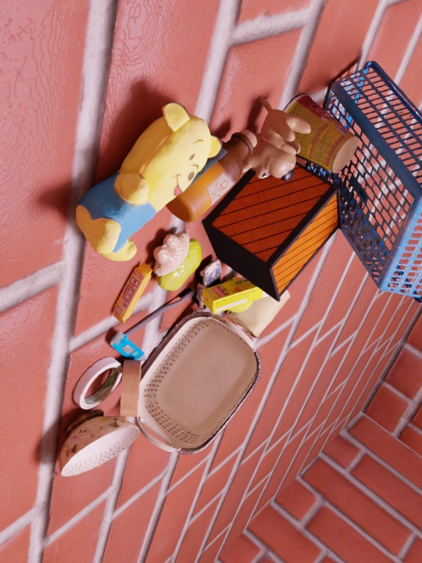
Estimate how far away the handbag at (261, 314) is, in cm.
146.8
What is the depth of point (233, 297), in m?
1.233
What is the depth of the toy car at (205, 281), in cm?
125.9
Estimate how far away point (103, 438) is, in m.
1.156
